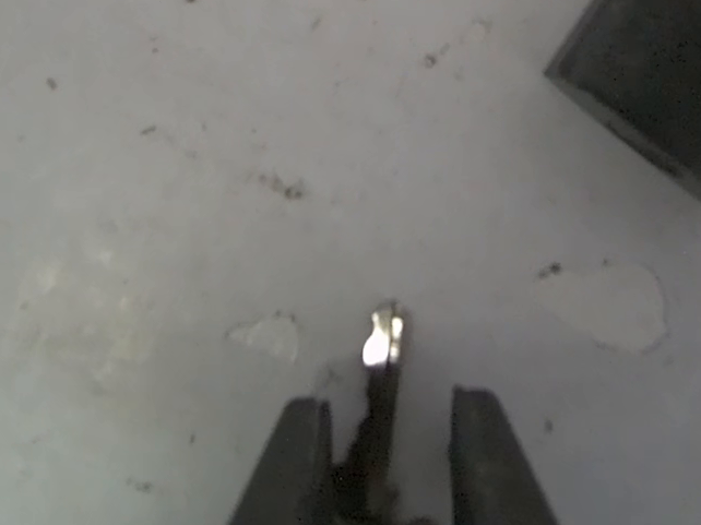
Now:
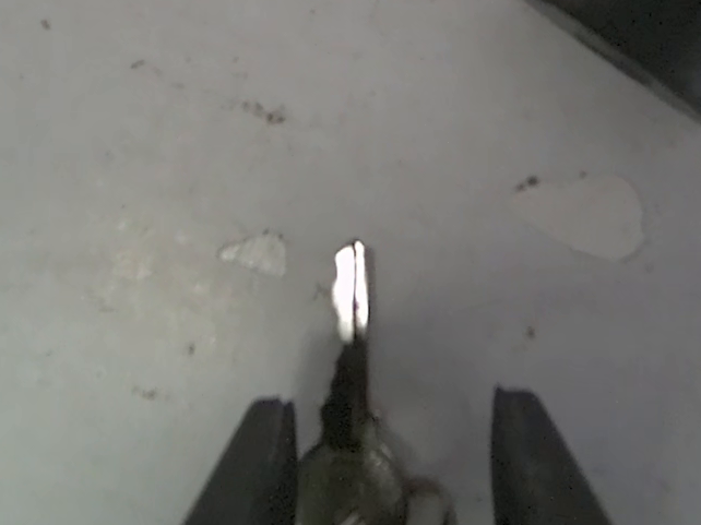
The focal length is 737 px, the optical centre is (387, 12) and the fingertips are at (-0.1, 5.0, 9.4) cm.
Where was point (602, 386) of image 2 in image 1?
[619, 481]
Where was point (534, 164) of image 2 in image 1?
[557, 250]
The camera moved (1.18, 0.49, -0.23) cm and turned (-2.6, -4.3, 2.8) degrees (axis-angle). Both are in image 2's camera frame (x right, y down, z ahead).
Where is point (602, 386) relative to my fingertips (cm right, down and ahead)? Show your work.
In image 1: (619, 481)
Lens distortion: small
Corrected for the turn = (619, 481) rotated by (2.6, 4.3, -2.8) degrees = (696, 434)
Parallax in x = 696 - 602 = 94 px
Pixels from centre = 696 - 387 = 309 px
Depth = (focal length * move right - pixels from centre * move ahead) / parallax = (737 * 1.18 - 309 * (-0.23)) / 94 = (869.66 - (-71.07)) / 94 = 940.73 / 94 = 10.0 cm
Right of the camera ≈ 2.9 cm
Down from the camera ≈ 4.8 cm
From the fingertips = (right, down, depth) - fingertips = (2.9, 4.8, 10.0) - (-0.1, 5.0, 9.4) = (3.0, -0.2, 0.6) cm
Between the fingers? maybe
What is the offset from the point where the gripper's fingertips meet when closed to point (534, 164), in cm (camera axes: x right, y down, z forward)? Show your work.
In image 1: (557, 250)
Lens distortion: small
Corrected for the turn = (557, 250) rotated by (2.6, 4.3, -2.8) degrees = (624, 208)
Parallax in x = 624 - 534 = 90 px
Pixels from centre = 624 - 387 = 237 px
Depth = (focal length * move right - pixels from centre * move ahead) / parallax = (737 * 1.18 - 237 * (-0.23)) / 90 = (869.66 - (-54.51)) / 90 = 924.17 / 90 = 10.3 cm
Right of the camera = (x - centre x) * depth / focal length = (534 - 387) * 10.3 / 737 = 2.1 cm
Down from the camera = (y - centre y) * depth / focal length = (164 - 12) * 10.3 / 737 = 2.1 cm
From the fingertips = (right, down, depth) - fingertips = (2.1, 2.1, 10.3) - (-0.1, 5.0, 9.4) = (2.2, -2.9, 0.9) cm
Between the fingers? no
